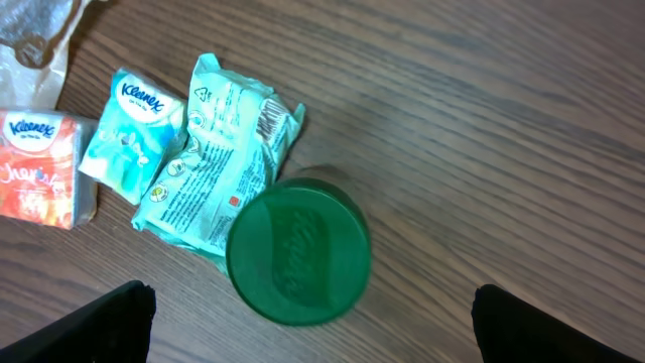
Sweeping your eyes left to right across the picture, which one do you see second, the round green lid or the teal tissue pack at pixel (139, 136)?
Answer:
the round green lid
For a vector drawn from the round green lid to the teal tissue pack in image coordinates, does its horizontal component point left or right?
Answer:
left
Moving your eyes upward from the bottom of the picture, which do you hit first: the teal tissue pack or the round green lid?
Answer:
the round green lid
